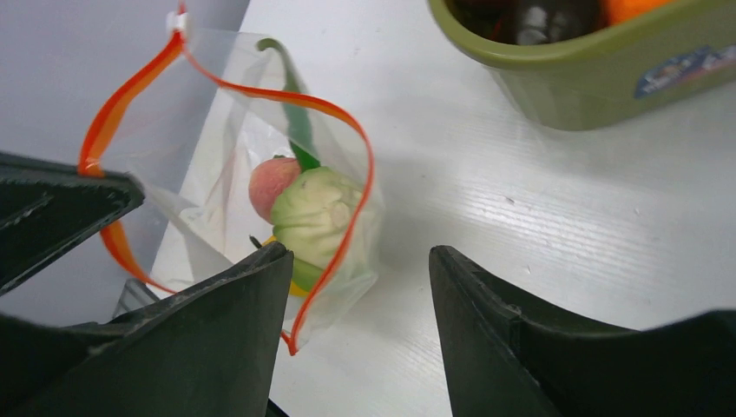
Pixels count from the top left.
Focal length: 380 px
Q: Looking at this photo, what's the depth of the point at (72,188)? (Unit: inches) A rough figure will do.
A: about 7 in
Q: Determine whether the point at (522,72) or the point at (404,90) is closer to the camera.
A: the point at (522,72)
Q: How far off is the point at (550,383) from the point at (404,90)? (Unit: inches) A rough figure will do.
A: about 16 in
